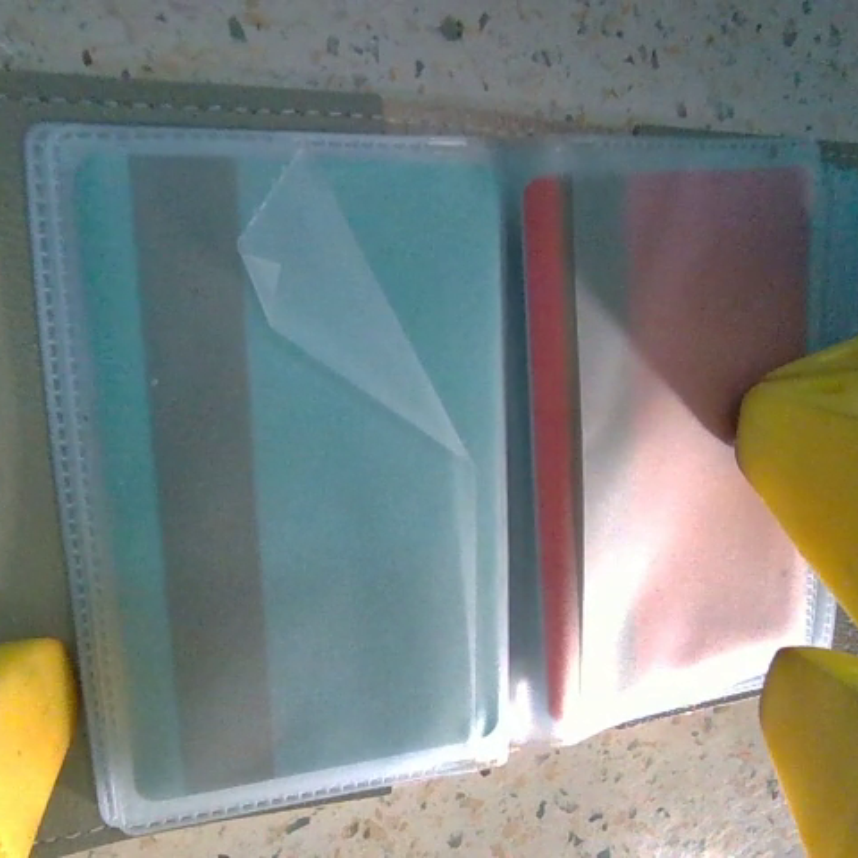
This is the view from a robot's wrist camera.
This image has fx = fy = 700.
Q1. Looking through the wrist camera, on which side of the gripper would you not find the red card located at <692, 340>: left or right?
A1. left

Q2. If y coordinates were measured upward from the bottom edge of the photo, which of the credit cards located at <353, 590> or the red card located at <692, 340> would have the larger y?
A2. the red card

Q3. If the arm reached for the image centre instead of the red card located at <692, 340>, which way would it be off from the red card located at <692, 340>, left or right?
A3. left

